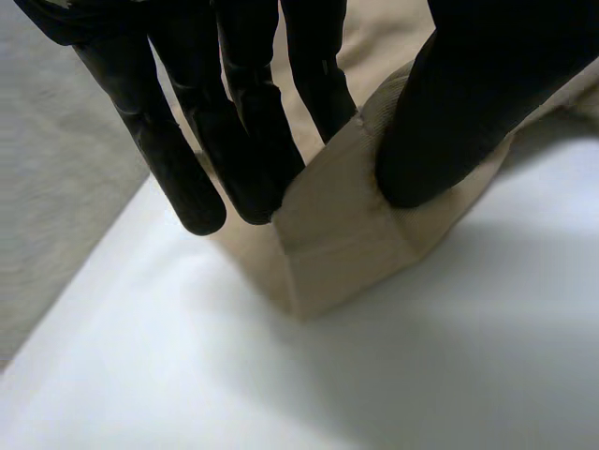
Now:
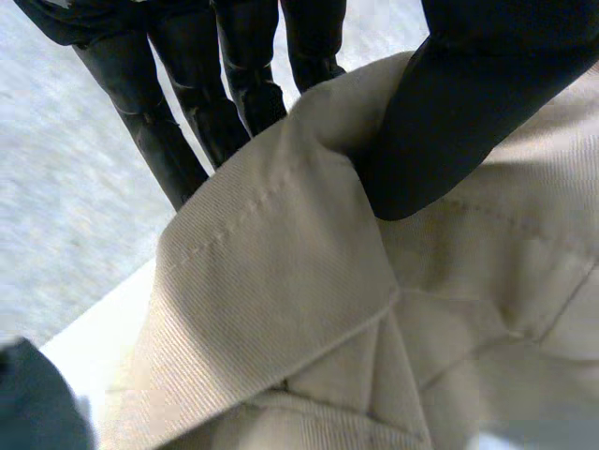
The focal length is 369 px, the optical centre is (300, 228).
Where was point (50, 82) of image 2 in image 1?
out of view
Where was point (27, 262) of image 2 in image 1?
out of view
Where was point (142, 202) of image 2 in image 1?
[27, 203]
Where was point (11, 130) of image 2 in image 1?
out of view
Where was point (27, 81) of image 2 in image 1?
out of view
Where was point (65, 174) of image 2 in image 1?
out of view
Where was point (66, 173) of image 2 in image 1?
out of view
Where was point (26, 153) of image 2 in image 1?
out of view
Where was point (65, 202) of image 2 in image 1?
out of view
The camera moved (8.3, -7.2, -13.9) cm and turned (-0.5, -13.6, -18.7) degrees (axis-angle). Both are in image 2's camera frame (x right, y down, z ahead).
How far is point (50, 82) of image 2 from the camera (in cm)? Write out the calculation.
Same point in image 1: out of view, so can't triangulate
Estimated depth ≈ 53.7 cm
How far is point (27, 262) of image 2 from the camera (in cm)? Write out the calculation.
Same point in image 1: out of view, so can't triangulate
Estimated depth ≈ 55.5 cm
